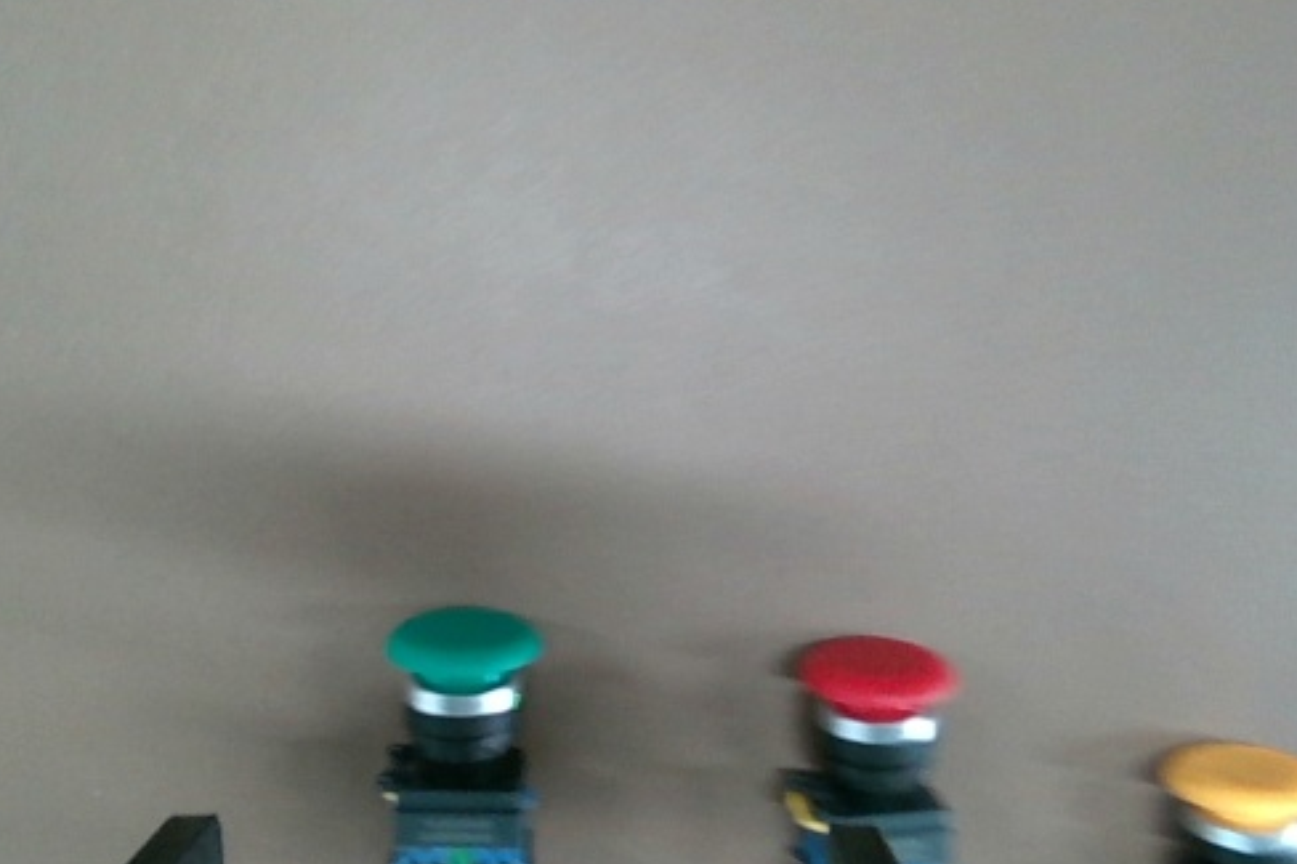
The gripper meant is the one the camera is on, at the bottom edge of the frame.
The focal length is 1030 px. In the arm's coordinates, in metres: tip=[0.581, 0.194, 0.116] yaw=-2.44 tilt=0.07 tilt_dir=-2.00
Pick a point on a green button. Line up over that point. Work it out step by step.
Green button: at (463, 764)
Where the gripper would land: (529, 679)
Offset right in the picture ≈ -0.017 m
Offset up in the picture ≈ -0.021 m
Picture right, in the arm's axes = (cos(yaw), sin(yaw)) = (cos(-2.44), sin(-2.44)) = (-0.764, -0.645)
Picture up, in the arm's axes = (-sin(yaw), cos(yaw)) = (0.645, -0.764)
Move = offset right × picture right + offset up × picture up = -0.017 × (-0.764, -0.645) + (-0.021) × (0.645, -0.764) = (-0.001, 0.027) m
New position = tip + move = (0.581, 0.194) + (-0.001, 0.027) = (0.580, 0.221) m
Distance to move = √((-0.001)² + 0.027²) = 0.027 m
Already lined up (within 0.02 m)? 0.027 ≥ 0.02, so no
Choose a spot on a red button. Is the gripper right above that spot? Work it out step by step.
Red button: at (878, 753)
Where the gripper would land: (529, 679)
Offset right in the picture ≈ 0.088 m
Offset up in the picture ≈ -0.020 m
Picture right, in the arm's axes = (cos(yaw), sin(yaw)) = (cos(-2.44), sin(-2.44)) = (-0.764, -0.645)
Picture up, in the arm's axes = (-sin(yaw), cos(yaw)) = (0.645, -0.764)
Move = offset right × picture right + offset up × picture up = 0.088 × (-0.764, -0.645) + (-0.020) × (0.645, -0.764) = (-0.080, -0.041) m
New position = tip + move = (0.581, 0.194) + (-0.080, -0.041) = (0.501, 0.153) m
Distance to move = √((-0.080)² + (-0.041)²) = 0.090 m
Lined up (within 0.02 m)? 0.090 ≥ 0.02, so no
